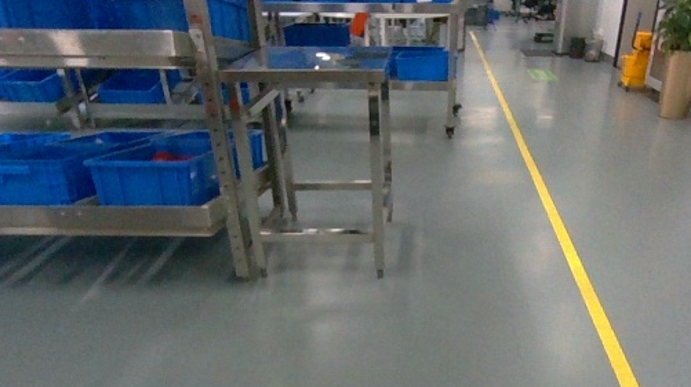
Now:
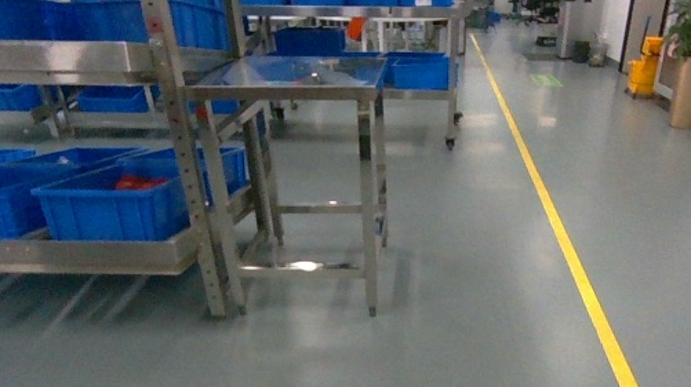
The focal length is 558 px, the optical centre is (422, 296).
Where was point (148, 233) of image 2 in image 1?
[185, 199]
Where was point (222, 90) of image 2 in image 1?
[251, 73]
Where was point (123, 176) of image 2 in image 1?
[157, 153]
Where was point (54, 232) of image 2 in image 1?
[102, 198]
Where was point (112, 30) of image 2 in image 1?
[150, 23]
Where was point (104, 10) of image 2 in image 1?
[143, 5]
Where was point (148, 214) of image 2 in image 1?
[185, 182]
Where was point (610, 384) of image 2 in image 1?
[589, 332]
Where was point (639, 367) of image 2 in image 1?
[616, 318]
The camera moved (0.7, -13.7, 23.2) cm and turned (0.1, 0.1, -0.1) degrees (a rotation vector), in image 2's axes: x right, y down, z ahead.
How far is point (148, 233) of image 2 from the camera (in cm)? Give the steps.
Same point in image 1: (185, 199)
Lens distortion: small
Without the rotation = (185, 199) rotated by (-0.1, -0.1, 0.1) degrees = (184, 200)
Parallax in x = 184 - 148 = 36 px
Pixels from centre = 184 - 422 = -238 px
Depth = (focal length * move right - pixels from centre * move ahead) / parallax = (558 * 0.7 - (-238) * 23.2) / 36 = (390.6 - (-5521.6)) / 36 = 5912.2 / 36 = 164.2 cm
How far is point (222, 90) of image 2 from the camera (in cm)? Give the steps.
Same point in image 1: (251, 73)
Lens distortion: small
Without the rotation = (251, 73) rotated by (-0.1, -0.1, 0.1) degrees = (250, 74)
Parallax in x = 250 - 222 = 28 px
Pixels from centre = 250 - 422 = -172 px
Depth = (focal length * move right - pixels from centre * move ahead) / parallax = (558 * 0.7 - (-172) * 23.2) / 28 = (390.6 - (-3990.4)) / 28 = 4381 / 28 = 156.5 cm
